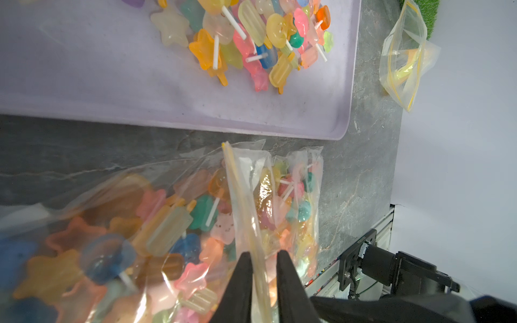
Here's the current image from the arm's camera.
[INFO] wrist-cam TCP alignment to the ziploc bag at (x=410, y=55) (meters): 0.268 to the right, 0.097 up
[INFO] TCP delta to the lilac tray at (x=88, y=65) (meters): 0.084 to the left, 0.086 up, 0.036 forward
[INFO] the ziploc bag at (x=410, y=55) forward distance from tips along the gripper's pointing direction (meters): 0.304
